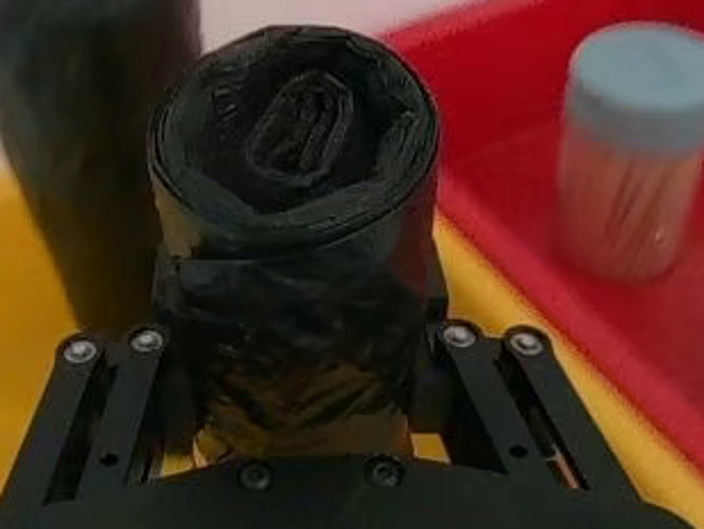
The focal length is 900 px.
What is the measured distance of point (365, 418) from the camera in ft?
0.548

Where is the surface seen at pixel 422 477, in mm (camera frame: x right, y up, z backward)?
(10, -29, -131)

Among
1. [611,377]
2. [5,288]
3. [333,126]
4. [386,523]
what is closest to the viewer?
[386,523]

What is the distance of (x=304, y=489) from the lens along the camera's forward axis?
129mm

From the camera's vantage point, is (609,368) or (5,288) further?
(5,288)

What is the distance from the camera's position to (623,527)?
0.125 metres

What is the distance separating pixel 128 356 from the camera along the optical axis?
159mm

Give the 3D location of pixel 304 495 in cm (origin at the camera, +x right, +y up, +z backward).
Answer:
(-0.7, -3.2, -12.8)

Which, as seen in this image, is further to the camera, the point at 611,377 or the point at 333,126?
the point at 611,377

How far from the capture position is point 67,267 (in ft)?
0.879

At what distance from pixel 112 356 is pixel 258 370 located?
1.07 inches

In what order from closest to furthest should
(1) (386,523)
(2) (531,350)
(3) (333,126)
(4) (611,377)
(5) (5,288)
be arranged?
1. (1) (386,523)
2. (3) (333,126)
3. (2) (531,350)
4. (4) (611,377)
5. (5) (5,288)

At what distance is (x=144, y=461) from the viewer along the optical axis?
0.491 feet

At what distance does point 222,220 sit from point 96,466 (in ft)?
0.144

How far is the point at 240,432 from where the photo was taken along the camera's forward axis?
0.167 m

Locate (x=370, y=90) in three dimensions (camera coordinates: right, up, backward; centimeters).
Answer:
(0.3, 2.9, -14.6)

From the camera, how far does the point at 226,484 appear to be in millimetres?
129

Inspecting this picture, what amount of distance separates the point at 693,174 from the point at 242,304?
26.0 cm

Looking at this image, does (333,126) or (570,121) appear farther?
(570,121)

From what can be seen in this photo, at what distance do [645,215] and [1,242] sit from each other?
0.249m

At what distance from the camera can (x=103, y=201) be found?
0.244 metres

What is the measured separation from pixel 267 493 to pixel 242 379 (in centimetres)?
3.2
